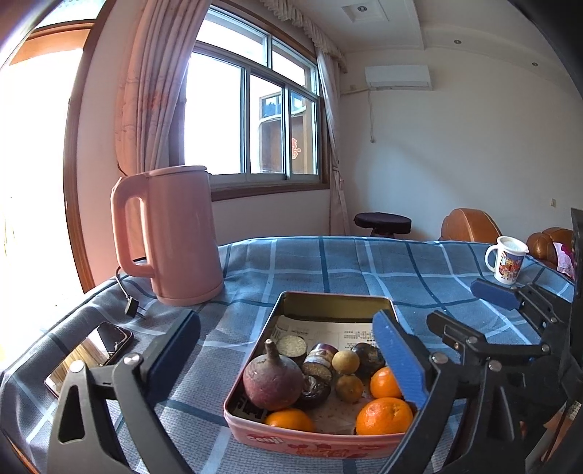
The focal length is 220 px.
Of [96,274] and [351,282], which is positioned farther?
[96,274]

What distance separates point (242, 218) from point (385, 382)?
1355 millimetres

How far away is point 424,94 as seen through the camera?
167.4 cm

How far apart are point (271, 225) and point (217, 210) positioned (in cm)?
52.8

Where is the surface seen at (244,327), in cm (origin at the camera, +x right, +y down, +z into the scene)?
(-5.5, 10.7, 28.7)

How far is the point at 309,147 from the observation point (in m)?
2.21

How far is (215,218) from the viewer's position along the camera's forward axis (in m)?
1.24

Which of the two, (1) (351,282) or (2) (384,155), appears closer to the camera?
(1) (351,282)

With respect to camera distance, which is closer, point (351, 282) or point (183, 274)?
point (183, 274)

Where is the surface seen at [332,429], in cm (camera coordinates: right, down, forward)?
(4.0, 15.4, 14.1)

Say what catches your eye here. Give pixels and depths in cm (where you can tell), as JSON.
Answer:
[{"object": "tin", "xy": [321, 443]}, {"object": "kettle", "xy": [171, 233], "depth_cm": 31.6}]

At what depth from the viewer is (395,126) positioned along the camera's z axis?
2.02 meters

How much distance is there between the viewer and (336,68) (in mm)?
1952

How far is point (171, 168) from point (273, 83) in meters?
1.80

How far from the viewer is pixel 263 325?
29.5cm

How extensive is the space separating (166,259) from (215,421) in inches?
10.04

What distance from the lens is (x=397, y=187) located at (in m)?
2.23

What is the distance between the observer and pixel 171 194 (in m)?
0.30
